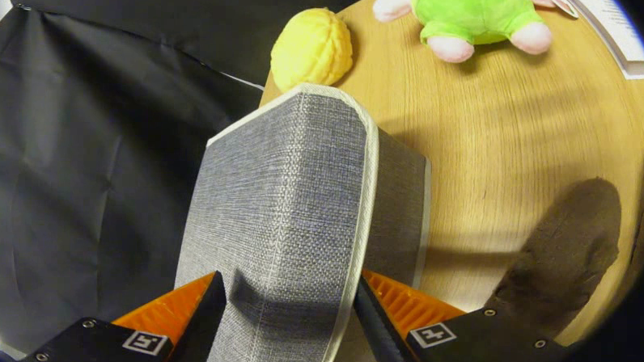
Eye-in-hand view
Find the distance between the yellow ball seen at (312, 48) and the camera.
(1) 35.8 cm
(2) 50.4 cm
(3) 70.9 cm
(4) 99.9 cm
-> (1) 35.8 cm
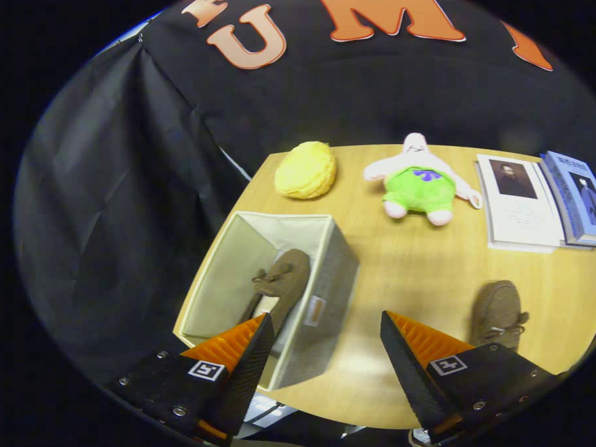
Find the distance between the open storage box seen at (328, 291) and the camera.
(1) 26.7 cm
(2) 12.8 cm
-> (1) 26.7 cm
